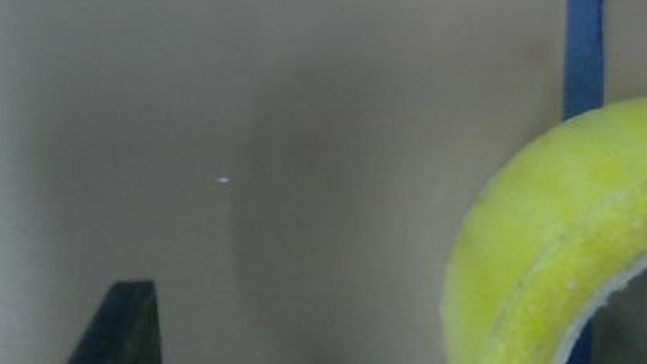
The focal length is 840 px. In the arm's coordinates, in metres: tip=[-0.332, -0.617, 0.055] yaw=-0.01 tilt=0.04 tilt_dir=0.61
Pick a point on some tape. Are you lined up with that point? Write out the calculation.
Tape: at (640, 182)
Spot straight below the gripper: (391, 207)
Offset right in the image ≈ 0.047 m
Offset up in the image ≈ 0.019 m
Image right, in the arm's axes = (cos(yaw), sin(yaw)) = (cos(-0.01), sin(-0.01)) = (1.000, -0.010)
Image up, in the arm's axes = (-sin(yaw), cos(yaw)) = (0.010, 1.000)
Move = offset right × image right + offset up × image up = 0.047 × (1.000, -0.010) + 0.019 × (0.010, 1.000) = (0.047, 0.019) m
New position = tip + move = (-0.332, -0.617) + (0.047, 0.019) = (-0.285, -0.598) m
Distance to move = √(0.047² + 0.019²) = 0.051 m
Lined up (within 0.02 m)? 0.051 ≥ 0.02, so no
